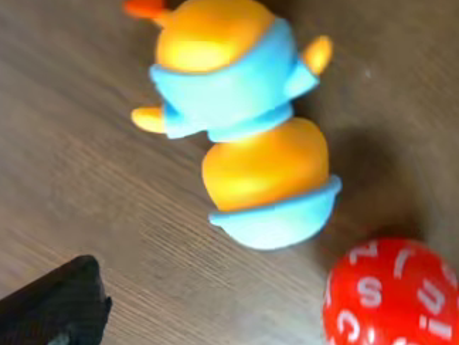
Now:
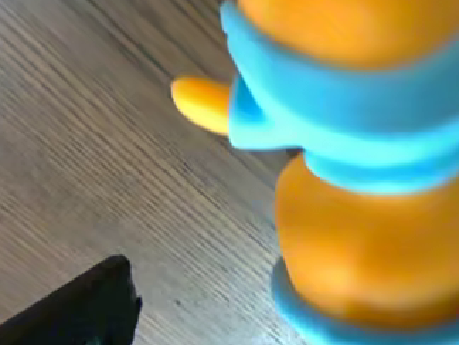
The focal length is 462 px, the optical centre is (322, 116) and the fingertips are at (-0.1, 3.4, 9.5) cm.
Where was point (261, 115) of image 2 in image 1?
[178, 113]
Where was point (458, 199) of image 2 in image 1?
[290, 129]
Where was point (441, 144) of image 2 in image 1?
[267, 102]
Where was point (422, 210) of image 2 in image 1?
[273, 137]
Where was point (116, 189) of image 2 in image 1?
[105, 204]
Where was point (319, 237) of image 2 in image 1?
[228, 173]
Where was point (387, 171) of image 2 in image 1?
[247, 122]
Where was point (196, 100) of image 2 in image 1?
[144, 115]
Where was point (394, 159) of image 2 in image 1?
[247, 114]
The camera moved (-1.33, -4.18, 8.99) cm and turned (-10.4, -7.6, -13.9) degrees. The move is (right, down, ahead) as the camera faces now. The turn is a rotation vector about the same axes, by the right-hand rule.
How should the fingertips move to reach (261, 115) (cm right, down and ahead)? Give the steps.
Match in image 1: (178, 113)
Lens distortion: small
Without the rotation = (178, 113) rotated by (10.4, 7.6, 13.9) degrees = (255, 3)
Parallax in y = 3 - 115 = -112 px
Pixels from centre = 3 - 116 = -113 px
Depth = (focal length · move down - pixels from centre · move ahead) / parallax = (462 · (-4.18) - (-113) · 8.99) / (-112) = (-1931.16 - (-1015.87)) / (-112) = -915.29 / (-112) = 8.2 cm
Right of the camera = (x - centre x) · depth / focal length = (261 - 322) · 8.2 / 462 = -1.1 cm
Down from the camera = (y - centre y) · depth / focal length = (115 - 116) · 8.2 / 462 = 0.0 cm
Offset = (right, down, depth) - fingertips = (-1.1, 0.0, 8.2) - (-0.1, 3.4, 9.5) = (-1.0, -3.4, -1.3) cm
Between the fingers? no
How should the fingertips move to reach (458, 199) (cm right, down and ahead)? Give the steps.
Match in image 1: (290, 129)
Lens distortion: small
Without the rotation = (290, 129) rotated by (10.4, 7.6, 13.9) degrees = (359, 45)
Parallax in y = 45 - 199 = -154 px
Pixels from centre = 45 - 116 = -71 px
Depth = (focal length · move down - pixels from centre · move ahead) / parallax = (462 · (-4.18) - (-71) · 8.99) / (-154) = (-1931.16 - (-638.29)) / (-154) = -1292.87 / (-154) = 8.4 cm
Right of the camera = (x - centre x) · depth / focal length = (458 - 322) · 8.4 / 462 = 2.5 cm
Down from the camera = (y - centre y) · depth / focal length = (199 - 116) · 8.4 / 462 = 1.5 cm
Offset = (right, down, depth) - fingertips = (2.5, 1.5, 8.4) - (-0.1, 3.4, 9.5) = (2.6, -1.9, -1.1) cm
Between the fingers? no
